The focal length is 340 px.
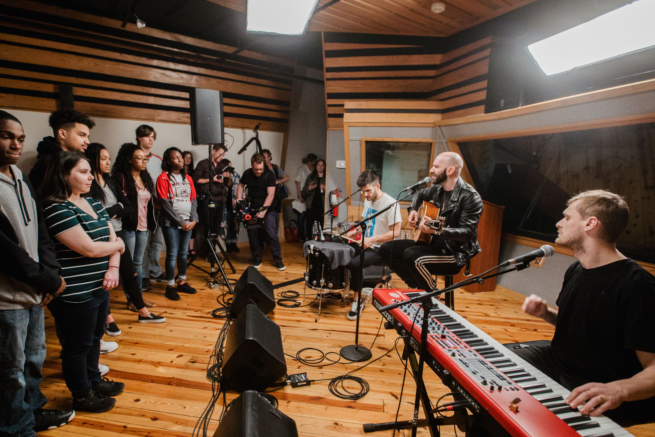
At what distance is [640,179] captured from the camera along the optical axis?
3278 mm

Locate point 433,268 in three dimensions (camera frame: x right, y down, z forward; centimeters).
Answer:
(92, 45, 301)

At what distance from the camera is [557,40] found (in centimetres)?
331

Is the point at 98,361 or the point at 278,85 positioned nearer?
the point at 98,361

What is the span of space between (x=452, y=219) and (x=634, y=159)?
178 cm

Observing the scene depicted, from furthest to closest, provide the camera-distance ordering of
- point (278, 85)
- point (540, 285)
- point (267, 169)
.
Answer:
1. point (278, 85)
2. point (267, 169)
3. point (540, 285)

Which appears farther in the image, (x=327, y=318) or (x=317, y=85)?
(x=317, y=85)

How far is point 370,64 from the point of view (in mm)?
5166

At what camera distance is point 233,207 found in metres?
5.26

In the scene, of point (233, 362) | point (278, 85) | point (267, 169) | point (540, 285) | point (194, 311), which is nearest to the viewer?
point (233, 362)

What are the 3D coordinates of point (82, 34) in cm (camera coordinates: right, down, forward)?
(-318, -238, 422)

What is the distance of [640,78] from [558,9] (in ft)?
3.50

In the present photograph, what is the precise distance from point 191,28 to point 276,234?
11.0ft

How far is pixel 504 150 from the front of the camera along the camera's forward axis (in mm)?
4427

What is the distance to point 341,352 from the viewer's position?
9.40 ft

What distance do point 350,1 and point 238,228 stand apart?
3776 millimetres

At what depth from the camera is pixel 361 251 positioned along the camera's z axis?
2.87m

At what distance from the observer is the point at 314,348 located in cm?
295

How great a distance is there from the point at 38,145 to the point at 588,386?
3773 mm

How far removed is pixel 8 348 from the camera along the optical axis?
1.42 m

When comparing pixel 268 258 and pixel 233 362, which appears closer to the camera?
pixel 233 362

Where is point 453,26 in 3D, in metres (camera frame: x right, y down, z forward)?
(1.57, -2.40, 4.42)

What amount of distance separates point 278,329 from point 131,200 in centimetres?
217
